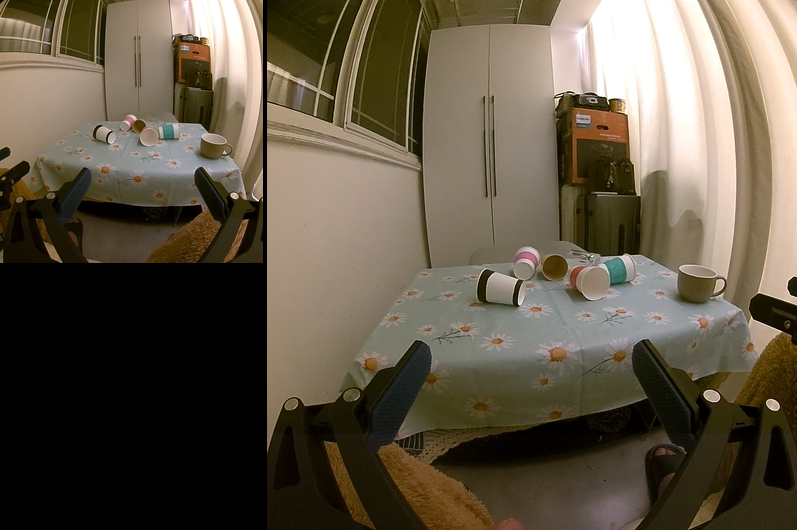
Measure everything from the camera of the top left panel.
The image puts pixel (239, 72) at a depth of 27.6 in.
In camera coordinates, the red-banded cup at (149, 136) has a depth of 20.0 in.
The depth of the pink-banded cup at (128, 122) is 26.7 in.
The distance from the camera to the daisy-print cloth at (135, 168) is 14.9 in.
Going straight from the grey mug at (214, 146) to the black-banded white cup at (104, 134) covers 16.8 in.
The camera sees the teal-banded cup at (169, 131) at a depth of 21.2 in.
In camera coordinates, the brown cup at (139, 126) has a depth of 25.7 in.
